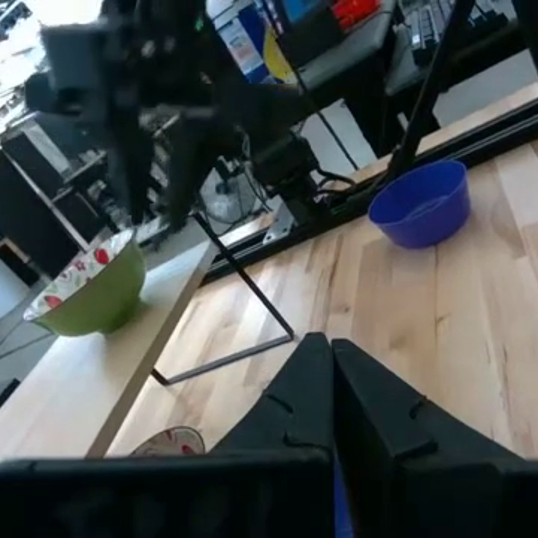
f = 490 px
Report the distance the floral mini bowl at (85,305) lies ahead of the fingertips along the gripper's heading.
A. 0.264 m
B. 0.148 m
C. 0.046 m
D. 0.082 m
A
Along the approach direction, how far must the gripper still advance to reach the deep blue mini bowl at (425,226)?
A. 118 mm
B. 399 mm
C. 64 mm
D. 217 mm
B
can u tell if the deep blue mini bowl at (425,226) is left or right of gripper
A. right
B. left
A
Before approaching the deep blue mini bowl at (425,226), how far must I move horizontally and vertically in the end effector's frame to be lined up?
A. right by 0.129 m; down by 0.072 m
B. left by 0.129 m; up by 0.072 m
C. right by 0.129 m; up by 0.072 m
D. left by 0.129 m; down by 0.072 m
A
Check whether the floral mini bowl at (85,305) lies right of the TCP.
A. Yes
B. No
B
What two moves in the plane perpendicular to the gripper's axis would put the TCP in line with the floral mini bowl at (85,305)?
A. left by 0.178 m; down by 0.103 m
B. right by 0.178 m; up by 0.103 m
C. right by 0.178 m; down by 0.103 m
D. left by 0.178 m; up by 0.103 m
A
